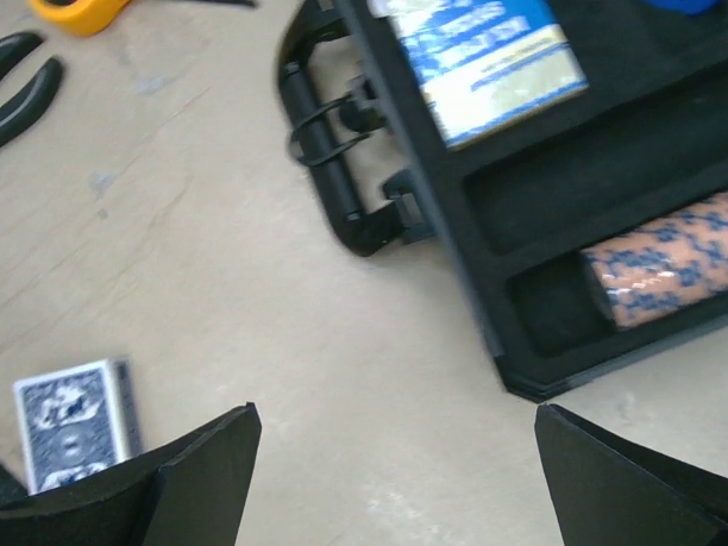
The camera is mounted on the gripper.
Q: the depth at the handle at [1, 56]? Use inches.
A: approximately 13.3 in
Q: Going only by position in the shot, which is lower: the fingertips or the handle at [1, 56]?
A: the fingertips
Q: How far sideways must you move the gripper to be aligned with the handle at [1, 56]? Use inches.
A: left: 10.3 in
